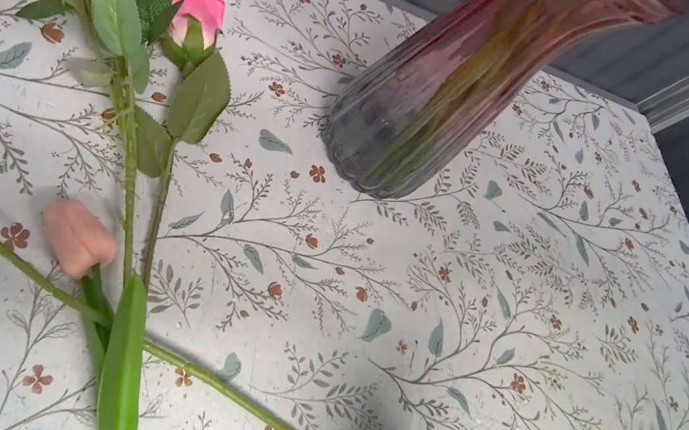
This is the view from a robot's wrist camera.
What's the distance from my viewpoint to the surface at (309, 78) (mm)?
About 422 millimetres from the camera.
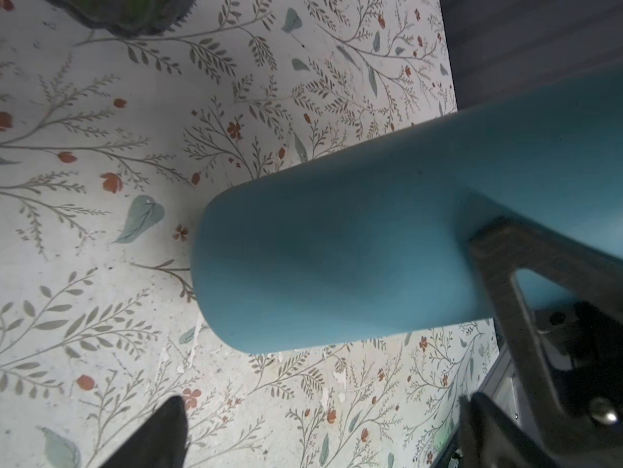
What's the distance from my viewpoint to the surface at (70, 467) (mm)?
About 185 millimetres from the camera.
